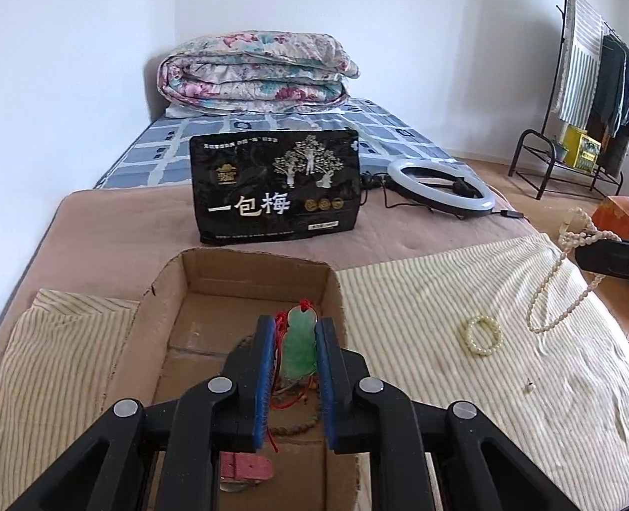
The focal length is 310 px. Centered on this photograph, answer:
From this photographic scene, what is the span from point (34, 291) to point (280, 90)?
1.014 meters

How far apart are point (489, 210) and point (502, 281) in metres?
0.207

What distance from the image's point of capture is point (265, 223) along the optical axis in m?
0.419

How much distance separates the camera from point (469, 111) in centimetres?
168.4

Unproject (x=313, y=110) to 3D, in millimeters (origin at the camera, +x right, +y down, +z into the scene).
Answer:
(3, -558, 1096)

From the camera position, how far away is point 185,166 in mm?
638

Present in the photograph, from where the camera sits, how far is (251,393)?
0.078 m

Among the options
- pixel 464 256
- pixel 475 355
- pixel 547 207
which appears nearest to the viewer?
pixel 475 355

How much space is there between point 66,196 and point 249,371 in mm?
599

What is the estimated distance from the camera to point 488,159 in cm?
194.5

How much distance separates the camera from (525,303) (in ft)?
1.235

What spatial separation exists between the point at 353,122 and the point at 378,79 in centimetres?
68.4

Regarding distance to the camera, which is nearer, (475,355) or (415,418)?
(415,418)

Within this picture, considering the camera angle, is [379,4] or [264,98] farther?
[379,4]

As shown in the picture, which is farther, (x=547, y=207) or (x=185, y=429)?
(x=547, y=207)

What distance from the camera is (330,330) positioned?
0.115m

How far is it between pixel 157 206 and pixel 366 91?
4.749 feet

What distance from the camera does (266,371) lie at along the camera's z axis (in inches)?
3.50

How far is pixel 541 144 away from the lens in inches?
66.00

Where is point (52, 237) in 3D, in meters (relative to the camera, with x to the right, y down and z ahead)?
(-0.428, -0.027, 0.369)

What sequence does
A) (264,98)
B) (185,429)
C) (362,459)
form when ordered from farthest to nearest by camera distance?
(264,98)
(362,459)
(185,429)

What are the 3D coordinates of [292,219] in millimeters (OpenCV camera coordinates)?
(-31, -50, 429)

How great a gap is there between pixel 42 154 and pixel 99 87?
11.65 inches
